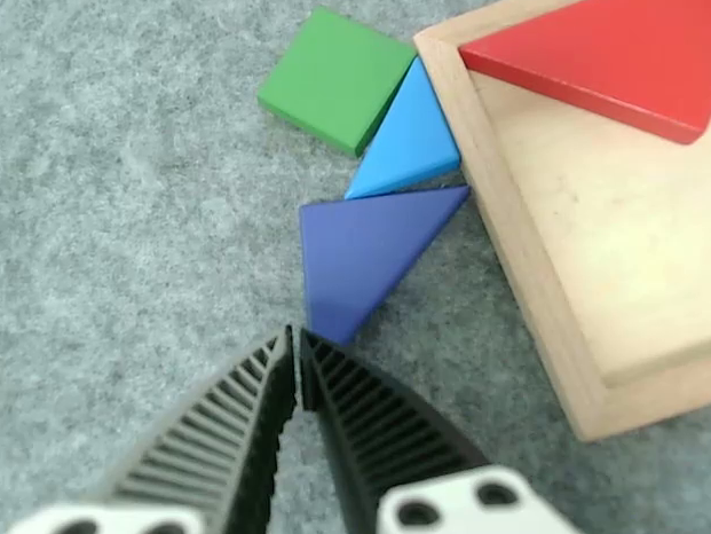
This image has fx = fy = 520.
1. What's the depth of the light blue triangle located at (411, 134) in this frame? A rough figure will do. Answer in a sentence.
The camera is 144 mm from the light blue triangle located at (411, 134).
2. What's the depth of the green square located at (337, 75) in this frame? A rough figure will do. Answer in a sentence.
The camera is 151 mm from the green square located at (337, 75).
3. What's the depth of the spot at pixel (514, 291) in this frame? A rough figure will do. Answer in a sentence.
The camera is 136 mm from the spot at pixel (514, 291).
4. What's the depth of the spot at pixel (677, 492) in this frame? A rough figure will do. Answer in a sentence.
The camera is 126 mm from the spot at pixel (677, 492).
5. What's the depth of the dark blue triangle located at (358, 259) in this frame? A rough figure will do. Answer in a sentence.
The camera is 138 mm from the dark blue triangle located at (358, 259).
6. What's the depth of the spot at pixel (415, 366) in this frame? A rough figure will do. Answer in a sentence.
The camera is 139 mm from the spot at pixel (415, 366).
